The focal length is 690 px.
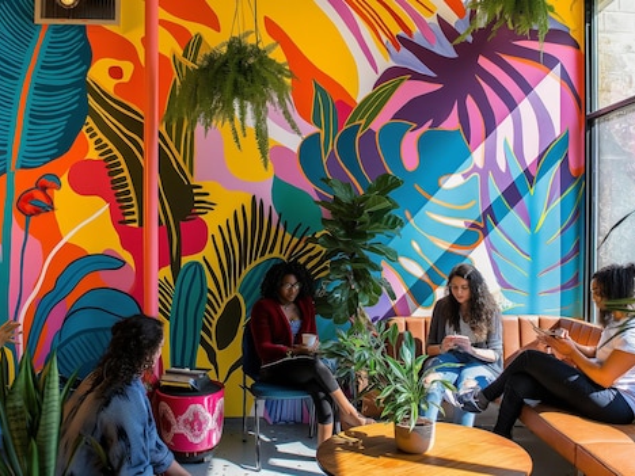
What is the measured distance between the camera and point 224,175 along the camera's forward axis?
5113 mm

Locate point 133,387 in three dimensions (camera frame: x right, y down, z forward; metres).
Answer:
(-0.70, 0.57, 2.68)

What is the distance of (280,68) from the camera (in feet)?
12.9

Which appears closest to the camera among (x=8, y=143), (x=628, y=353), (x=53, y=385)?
(x=53, y=385)

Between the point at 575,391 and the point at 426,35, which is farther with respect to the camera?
the point at 426,35

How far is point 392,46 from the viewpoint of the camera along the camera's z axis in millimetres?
5221

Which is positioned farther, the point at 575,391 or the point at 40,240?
the point at 40,240

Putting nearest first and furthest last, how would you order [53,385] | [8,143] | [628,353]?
[53,385], [628,353], [8,143]

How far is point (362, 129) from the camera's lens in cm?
521

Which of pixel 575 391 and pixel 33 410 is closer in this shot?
pixel 33 410

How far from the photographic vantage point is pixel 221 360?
5141 millimetres

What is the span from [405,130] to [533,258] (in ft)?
4.62

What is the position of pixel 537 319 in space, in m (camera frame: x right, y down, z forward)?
(1.64, 0.61, 5.11)

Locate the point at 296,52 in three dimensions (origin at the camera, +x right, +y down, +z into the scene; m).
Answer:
(-0.16, -1.38, 5.17)

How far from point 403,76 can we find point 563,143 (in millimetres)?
1361

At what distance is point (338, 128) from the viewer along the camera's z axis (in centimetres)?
520

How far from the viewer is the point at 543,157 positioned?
5.32 m

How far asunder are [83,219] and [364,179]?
206cm

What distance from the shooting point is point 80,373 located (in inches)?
202

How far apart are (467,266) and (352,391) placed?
115 centimetres

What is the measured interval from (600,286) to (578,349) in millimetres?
537

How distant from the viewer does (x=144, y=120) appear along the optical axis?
4961mm

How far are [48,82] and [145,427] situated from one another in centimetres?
322
